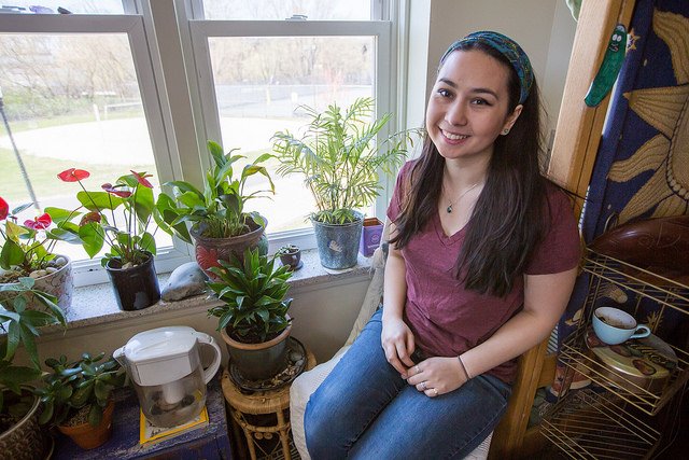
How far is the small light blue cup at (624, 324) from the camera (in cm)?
90.9
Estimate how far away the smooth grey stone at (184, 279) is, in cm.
127.5
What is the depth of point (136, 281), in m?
1.18
